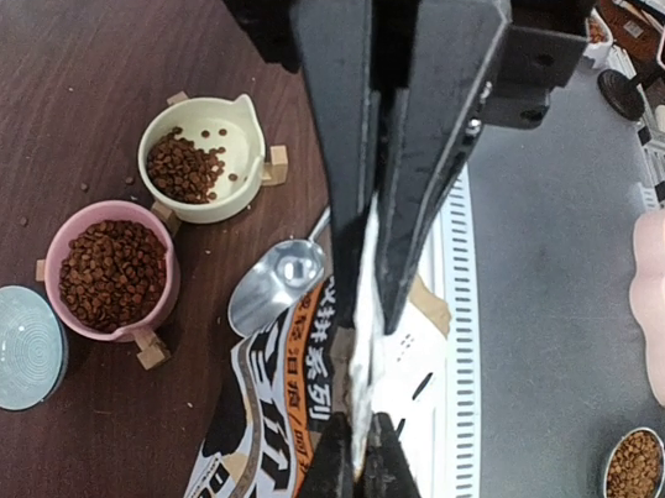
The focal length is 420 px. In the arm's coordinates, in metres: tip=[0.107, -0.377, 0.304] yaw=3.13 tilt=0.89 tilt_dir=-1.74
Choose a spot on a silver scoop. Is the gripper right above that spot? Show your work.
Silver scoop: pixel (289, 268)
Spot straight below the gripper: (295, 409)
Offset right in the image ~ -0.012 m
Offset up in the image ~ 0.129 m
Image right, in the arm's axes = (cos(yaw), sin(yaw)) = (cos(3.13), sin(3.13)) = (-1.000, 0.012)
Image up, in the arm's axes = (-sin(yaw), cos(yaw)) = (-0.012, -1.000)
Move = offset right * image right + offset up * image up = -0.012 * (-1.000, 0.012) + 0.129 * (-0.012, -1.000) = (0.010, -0.129) m
New position = tip + move = (0.107, -0.377) + (0.010, -0.129) = (0.117, -0.506) m
Length of the move = sqrt(0.010**2 + (-0.129)**2) = 0.129 m
Lined up (within 0.02 m)? 0.129 >= 0.02, so no
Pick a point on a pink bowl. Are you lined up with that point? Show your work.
Pink bowl: pixel (103, 210)
Spot straight below the gripper: (295, 409)
Offset right in the image ~ -0.195 m
Offset up in the image ~ 0.158 m
Image right, in the arm's axes = (cos(yaw), sin(yaw)) = (cos(3.13), sin(3.13)) = (-1.000, 0.012)
Image up, in the arm's axes = (-sin(yaw), cos(yaw)) = (-0.012, -1.000)
Move = offset right * image right + offset up * image up = -0.195 * (-1.000, 0.012) + 0.158 * (-0.012, -1.000) = (0.193, -0.160) m
New position = tip + move = (0.107, -0.377) + (0.193, -0.160) = (0.300, -0.537) m
Length of the move = sqrt(0.193**2 + (-0.160)**2) = 0.251 m
Lined up (within 0.02 m)? 0.251 >= 0.02, so no
